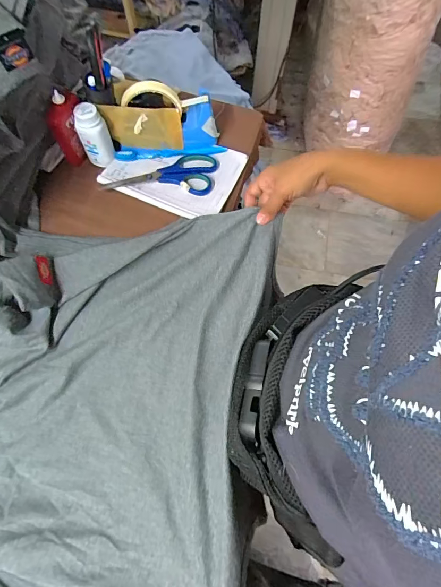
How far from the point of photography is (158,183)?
55.4 cm

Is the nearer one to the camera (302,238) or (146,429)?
(146,429)

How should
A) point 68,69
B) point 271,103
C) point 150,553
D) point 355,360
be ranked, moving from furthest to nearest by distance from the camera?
point 271,103 > point 68,69 > point 150,553 > point 355,360

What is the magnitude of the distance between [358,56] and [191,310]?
3.555 ft

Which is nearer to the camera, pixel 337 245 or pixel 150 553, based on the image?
pixel 150 553

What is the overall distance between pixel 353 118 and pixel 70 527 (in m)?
1.431

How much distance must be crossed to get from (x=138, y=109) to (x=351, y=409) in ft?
1.630

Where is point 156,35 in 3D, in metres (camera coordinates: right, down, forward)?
(-0.154, -0.622, 0.825)

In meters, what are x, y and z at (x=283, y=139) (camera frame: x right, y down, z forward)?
(0.306, -0.742, 1.649)

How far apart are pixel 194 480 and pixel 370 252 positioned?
1309mm

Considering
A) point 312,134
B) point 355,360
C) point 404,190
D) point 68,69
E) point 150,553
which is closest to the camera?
point 355,360

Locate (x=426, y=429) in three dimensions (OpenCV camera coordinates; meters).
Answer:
(0.100, 0.066, 0.166)

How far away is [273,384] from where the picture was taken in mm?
328

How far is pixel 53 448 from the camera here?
0.428m

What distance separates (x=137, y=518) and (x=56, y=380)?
19.4 centimetres

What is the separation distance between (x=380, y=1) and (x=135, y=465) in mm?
1268

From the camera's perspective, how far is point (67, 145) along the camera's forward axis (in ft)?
1.769

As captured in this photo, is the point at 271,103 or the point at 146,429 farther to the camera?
the point at 271,103

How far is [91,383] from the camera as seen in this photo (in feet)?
1.499

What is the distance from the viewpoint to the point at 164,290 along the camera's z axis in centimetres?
49.0

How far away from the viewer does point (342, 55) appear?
3.575 ft

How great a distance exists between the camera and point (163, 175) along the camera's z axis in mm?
552

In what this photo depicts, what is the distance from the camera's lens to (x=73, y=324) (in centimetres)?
48.2
